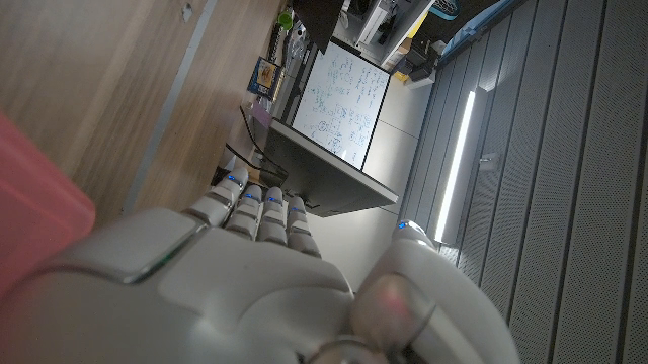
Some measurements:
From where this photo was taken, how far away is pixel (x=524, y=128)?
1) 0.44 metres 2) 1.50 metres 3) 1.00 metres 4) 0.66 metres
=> 2
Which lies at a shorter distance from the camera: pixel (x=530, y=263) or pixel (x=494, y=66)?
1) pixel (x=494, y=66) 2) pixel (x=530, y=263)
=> 2
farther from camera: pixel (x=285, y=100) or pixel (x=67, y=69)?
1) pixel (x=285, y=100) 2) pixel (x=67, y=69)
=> 1
